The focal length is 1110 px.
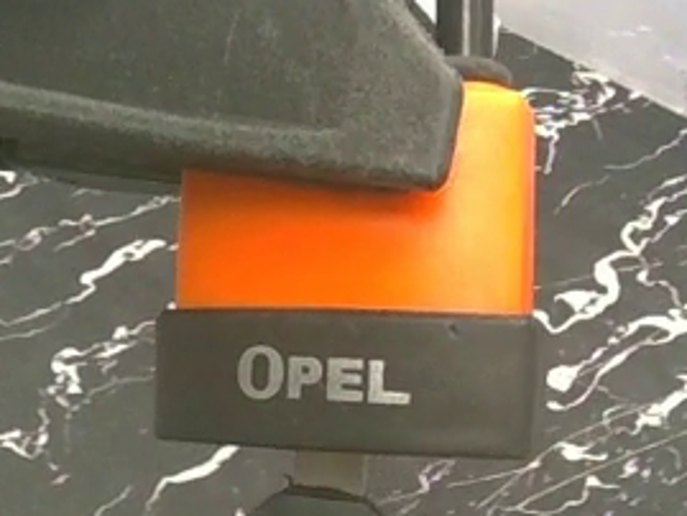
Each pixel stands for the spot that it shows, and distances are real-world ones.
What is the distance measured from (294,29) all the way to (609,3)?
2.191ft

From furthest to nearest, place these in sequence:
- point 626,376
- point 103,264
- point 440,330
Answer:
point 103,264 → point 626,376 → point 440,330

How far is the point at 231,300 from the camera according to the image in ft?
0.422

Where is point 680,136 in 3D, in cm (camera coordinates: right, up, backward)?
(21.3, 7.5, -71.7)

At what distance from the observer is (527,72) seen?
0.770 meters

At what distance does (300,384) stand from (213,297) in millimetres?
16

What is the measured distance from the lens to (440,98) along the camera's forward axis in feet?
0.391

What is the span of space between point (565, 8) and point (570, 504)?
411 millimetres

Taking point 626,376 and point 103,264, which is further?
point 103,264

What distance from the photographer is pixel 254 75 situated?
0.407 ft

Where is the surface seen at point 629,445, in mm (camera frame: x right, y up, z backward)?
(133, -87, -508)

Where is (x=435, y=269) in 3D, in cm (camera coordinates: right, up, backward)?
(1.0, -0.1, -12.2)

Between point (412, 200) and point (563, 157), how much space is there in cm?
58.4

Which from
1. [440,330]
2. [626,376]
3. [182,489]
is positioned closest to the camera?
[440,330]

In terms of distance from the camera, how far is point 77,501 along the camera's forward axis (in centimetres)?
47.1

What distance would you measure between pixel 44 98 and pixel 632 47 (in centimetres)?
67.7

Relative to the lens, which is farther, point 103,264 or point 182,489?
point 103,264

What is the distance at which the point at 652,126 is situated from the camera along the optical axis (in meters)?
0.723

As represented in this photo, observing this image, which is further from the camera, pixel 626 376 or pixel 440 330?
pixel 626 376

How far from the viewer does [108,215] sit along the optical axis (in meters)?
0.628

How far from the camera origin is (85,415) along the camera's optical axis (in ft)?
1.674

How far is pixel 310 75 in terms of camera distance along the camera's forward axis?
0.123 metres

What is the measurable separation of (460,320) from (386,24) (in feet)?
0.106
